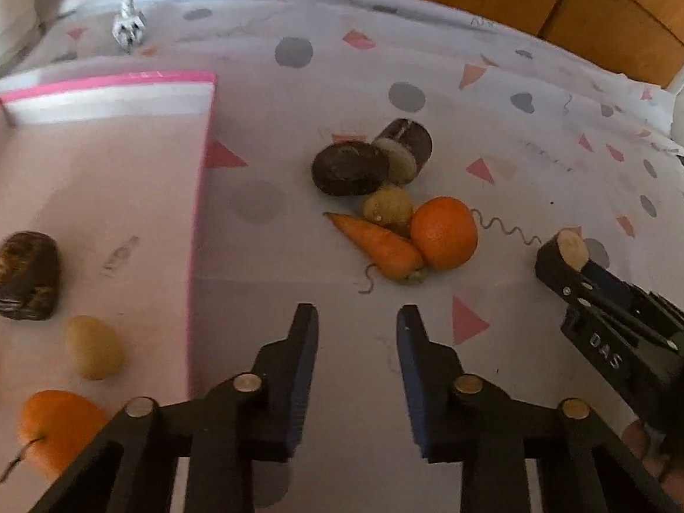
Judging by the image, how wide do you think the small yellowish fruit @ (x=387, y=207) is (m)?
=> 0.025 meters
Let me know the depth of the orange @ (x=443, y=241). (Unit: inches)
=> 7.0 inches
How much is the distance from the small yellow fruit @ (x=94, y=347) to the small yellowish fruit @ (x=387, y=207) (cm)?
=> 15.5 centimeters
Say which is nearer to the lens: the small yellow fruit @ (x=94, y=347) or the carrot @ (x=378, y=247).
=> The small yellow fruit
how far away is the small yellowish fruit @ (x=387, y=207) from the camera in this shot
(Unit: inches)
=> 7.5 inches
